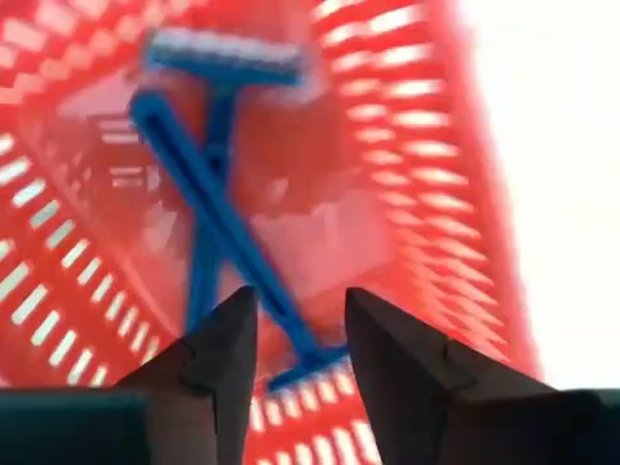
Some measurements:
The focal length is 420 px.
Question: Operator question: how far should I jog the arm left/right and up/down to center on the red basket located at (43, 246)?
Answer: I'd say 75 millimeters to the left and 11 millimeters up.

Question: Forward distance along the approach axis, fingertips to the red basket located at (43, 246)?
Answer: Roughly 16 millimeters ahead of the tips.

